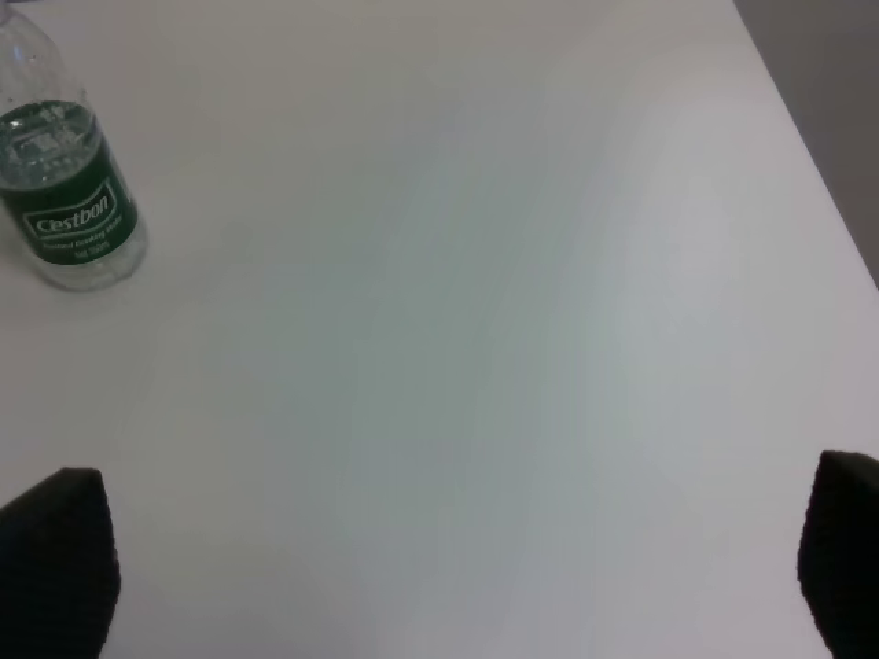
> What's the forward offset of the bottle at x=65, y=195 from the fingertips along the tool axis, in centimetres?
18.5
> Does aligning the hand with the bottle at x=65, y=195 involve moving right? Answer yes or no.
No.
